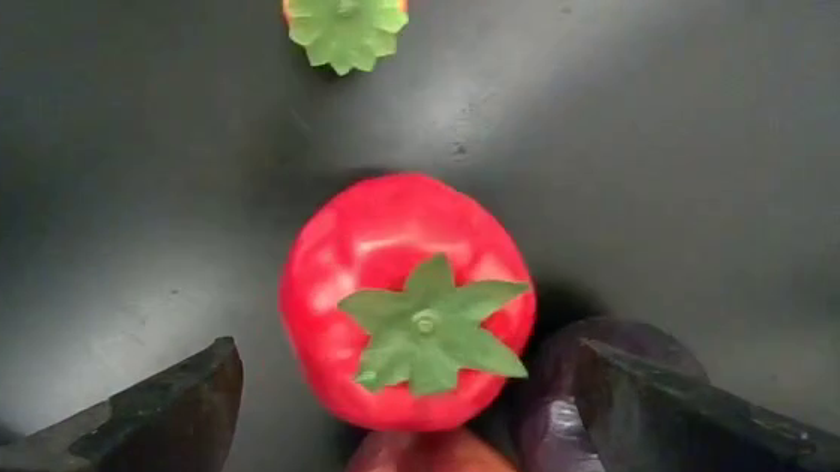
<question>If a scanner read the photo column by column starting from the right, which would it reach first: the red tomato at x=399, y=219 or the purple beet at x=556, y=448?</question>
<answer>The purple beet.</answer>
<question>Compared with panning left, does panning the camera right carry more or less chance of the purple beet at x=556, y=448 blocking the middle of the view?</question>
<answer>More.</answer>
